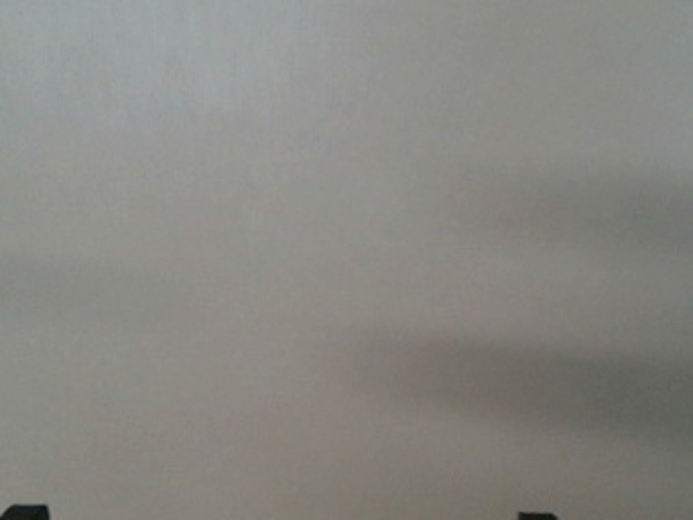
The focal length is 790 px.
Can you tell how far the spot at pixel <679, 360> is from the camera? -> 39.3 centimetres.
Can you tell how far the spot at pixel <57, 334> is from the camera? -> 42.3 centimetres.
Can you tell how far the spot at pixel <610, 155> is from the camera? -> 37.6 centimetres.
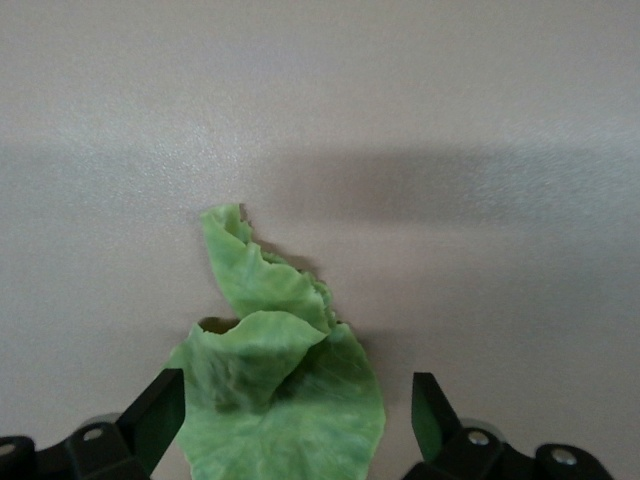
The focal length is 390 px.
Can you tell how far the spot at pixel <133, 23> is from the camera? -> 15.3 centimetres.
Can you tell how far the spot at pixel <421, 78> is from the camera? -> 15.4 centimetres.
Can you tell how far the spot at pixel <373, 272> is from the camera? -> 16.9 centimetres.
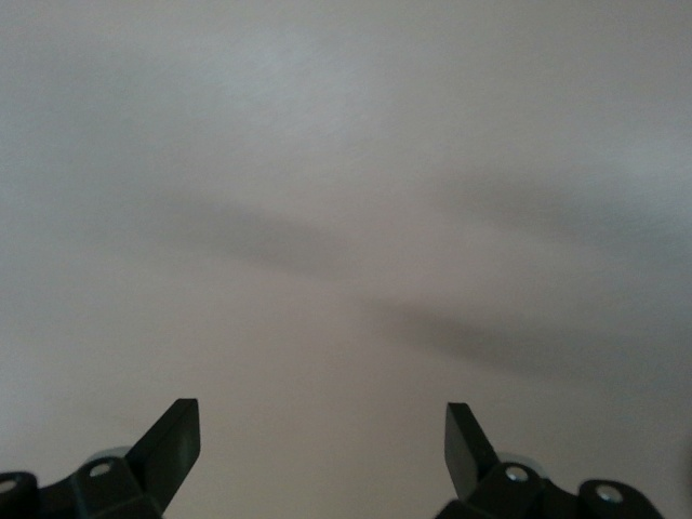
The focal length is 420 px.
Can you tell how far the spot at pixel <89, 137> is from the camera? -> 31.9 centimetres.
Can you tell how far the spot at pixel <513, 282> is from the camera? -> 28.5 centimetres.
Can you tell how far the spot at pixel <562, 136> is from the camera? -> 25.6 centimetres.
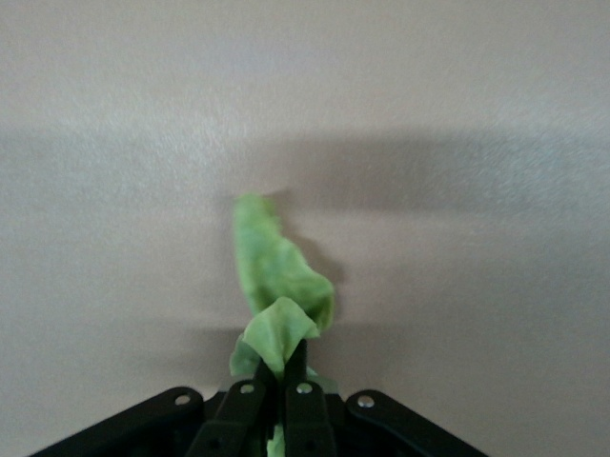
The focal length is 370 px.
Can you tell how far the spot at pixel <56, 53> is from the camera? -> 14.2 centimetres.
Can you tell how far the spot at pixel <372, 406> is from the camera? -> 10.8 centimetres.
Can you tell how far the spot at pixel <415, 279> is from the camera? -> 15.4 centimetres.
